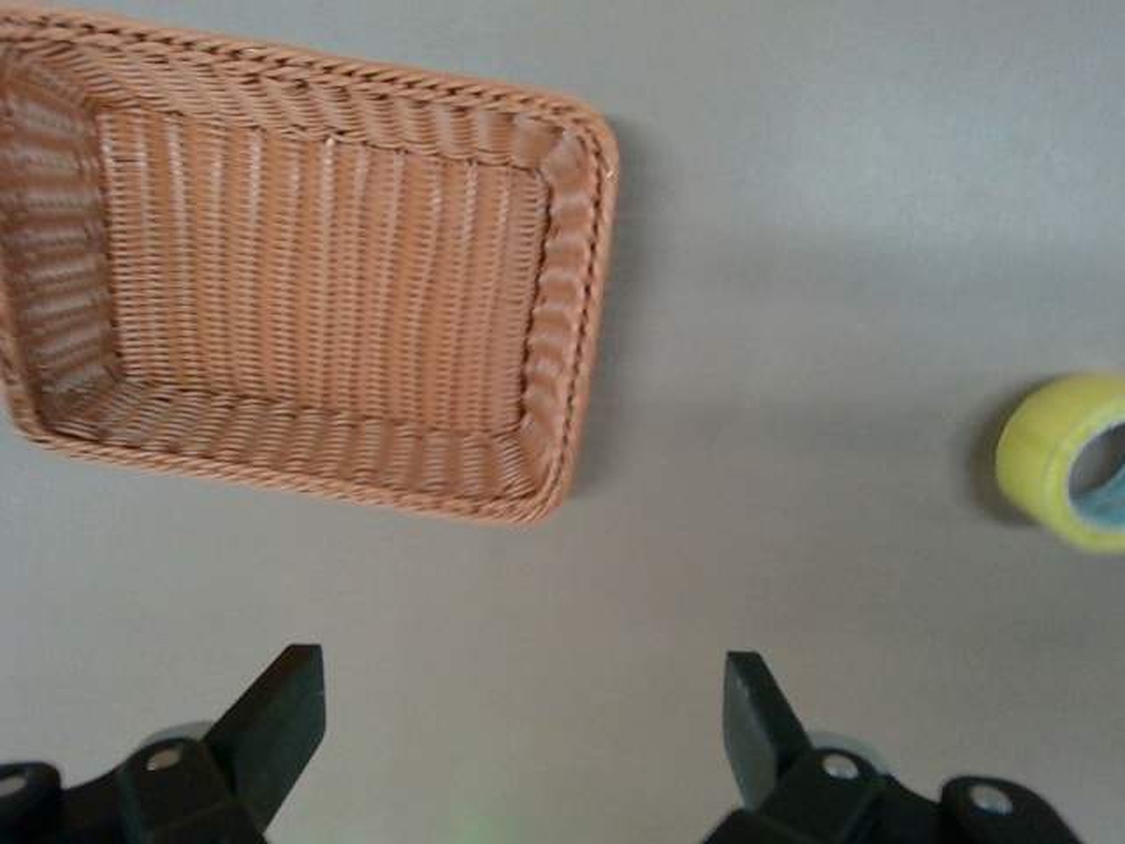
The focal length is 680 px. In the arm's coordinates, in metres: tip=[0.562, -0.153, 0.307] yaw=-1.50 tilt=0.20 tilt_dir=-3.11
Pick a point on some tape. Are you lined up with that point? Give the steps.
Tape: at (1076, 408)
Spot straight below the gripper: (553, 411)
Offset right in the image ≈ 0.328 m
Offset up in the image ≈ -0.008 m
Image right, in the arm's axes = (cos(yaw), sin(yaw)) = (cos(-1.50), sin(-1.50)) = (0.071, -0.997)
Image up, in the arm's axes = (-sin(yaw), cos(yaw)) = (0.997, 0.071)
Move = offset right × image right + offset up × image up = 0.328 × (0.071, -0.997) + (-0.008) × (0.997, 0.071) = (0.015, -0.328) m
Target = tip + move = (0.562, -0.153) + (0.015, -0.328) = (0.577, -0.481) m
Distance to move = √(0.015² + (-0.328)²) = 0.328 m
Lined up (within 0.02 m)? 0.328 ≥ 0.02, so no
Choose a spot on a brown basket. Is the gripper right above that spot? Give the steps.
Brown basket: at (303, 271)
Spot straight below the gripper: (553, 411)
Offset right in the image ≈ -0.160 m
Offset up in the image ≈ 0.081 m
Image right, in the arm's axes = (cos(yaw), sin(yaw)) = (cos(-1.50), sin(-1.50)) = (0.071, -0.997)
Image up, in the arm's axes = (-sin(yaw), cos(yaw)) = (0.997, 0.071)
Move = offset right × image right + offset up × image up = -0.160 × (0.071, -0.997) + 0.081 × (0.997, 0.071) = (0.069, 0.165) m
Target = tip + move = (0.562, -0.153) + (0.069, 0.165) = (0.631, 0.012) m
Distance to move = √(0.069² + 0.165²) = 0.179 m
Lined up (within 0.02 m)? 0.179 ≥ 0.02, so no
